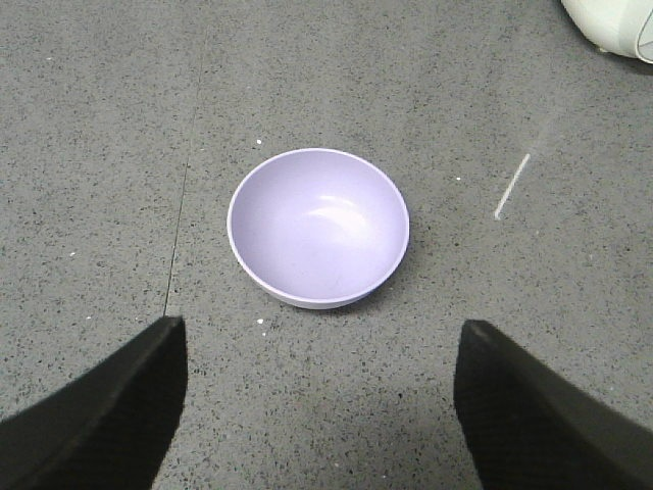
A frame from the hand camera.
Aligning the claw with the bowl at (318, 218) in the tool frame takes 0.003 m to the left and 0.071 m down.
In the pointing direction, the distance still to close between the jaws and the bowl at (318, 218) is 0.292 m.
